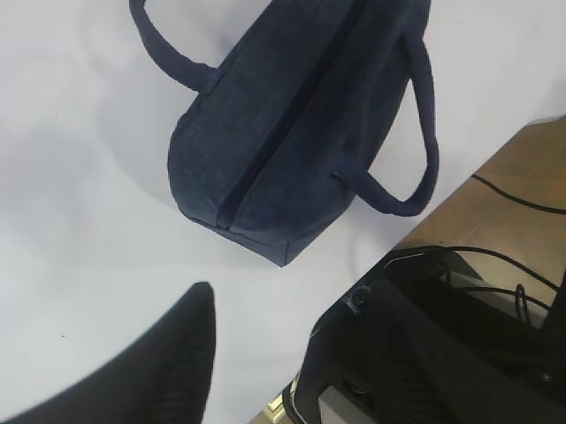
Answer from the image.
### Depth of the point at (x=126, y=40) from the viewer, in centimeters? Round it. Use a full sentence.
Looking through the camera, the point at (x=126, y=40) is about 48 cm away.

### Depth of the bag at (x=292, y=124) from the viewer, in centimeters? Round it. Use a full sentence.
Looking through the camera, the bag at (x=292, y=124) is about 29 cm away.

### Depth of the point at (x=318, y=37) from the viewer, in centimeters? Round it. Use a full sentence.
Looking through the camera, the point at (x=318, y=37) is about 29 cm away.

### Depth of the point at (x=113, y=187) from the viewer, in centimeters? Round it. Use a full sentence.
Looking through the camera, the point at (x=113, y=187) is about 45 cm away.

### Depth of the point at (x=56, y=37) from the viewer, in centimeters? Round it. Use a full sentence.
Looking through the camera, the point at (x=56, y=37) is about 48 cm away.

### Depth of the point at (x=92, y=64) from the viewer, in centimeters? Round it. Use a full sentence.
Looking through the camera, the point at (x=92, y=64) is about 48 cm away.

